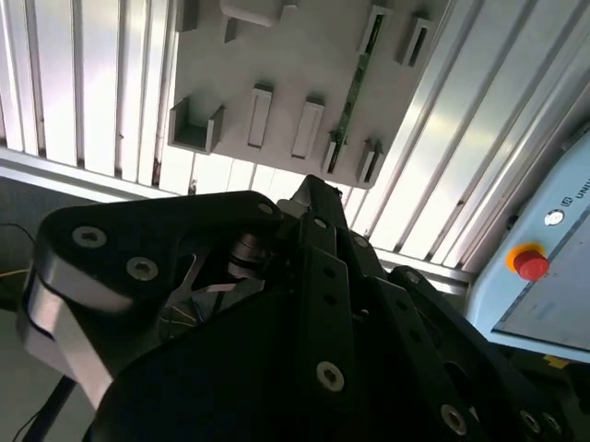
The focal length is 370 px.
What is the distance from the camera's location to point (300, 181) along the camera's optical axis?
1.251 feet

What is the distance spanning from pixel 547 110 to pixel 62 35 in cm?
44.0

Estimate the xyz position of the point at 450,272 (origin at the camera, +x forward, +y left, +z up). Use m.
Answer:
(0.431, -0.185, -0.064)

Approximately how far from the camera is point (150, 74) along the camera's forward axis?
33.2 centimetres

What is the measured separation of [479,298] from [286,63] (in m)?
0.319

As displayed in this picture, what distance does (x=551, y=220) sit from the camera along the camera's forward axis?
1.128 feet

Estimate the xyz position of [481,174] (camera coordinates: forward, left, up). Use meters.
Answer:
(0.367, -0.190, 0.044)

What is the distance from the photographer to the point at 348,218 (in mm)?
404

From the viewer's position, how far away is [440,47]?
30.8cm

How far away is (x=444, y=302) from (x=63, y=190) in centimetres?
41.7

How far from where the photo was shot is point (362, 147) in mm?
351

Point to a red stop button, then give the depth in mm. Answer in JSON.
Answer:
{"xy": [533, 265], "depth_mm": 349}

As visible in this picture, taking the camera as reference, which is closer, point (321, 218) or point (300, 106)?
point (321, 218)

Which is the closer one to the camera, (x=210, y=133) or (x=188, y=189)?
(x=210, y=133)

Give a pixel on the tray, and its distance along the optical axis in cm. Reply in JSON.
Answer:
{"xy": [277, 54], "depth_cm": 31.1}

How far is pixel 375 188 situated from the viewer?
382mm

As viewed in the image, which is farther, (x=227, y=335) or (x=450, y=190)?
(x=450, y=190)

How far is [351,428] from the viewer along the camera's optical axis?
0.214 ft

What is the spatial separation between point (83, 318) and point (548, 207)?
38.7 cm

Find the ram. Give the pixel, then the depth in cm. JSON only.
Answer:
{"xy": [355, 83], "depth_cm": 31.5}
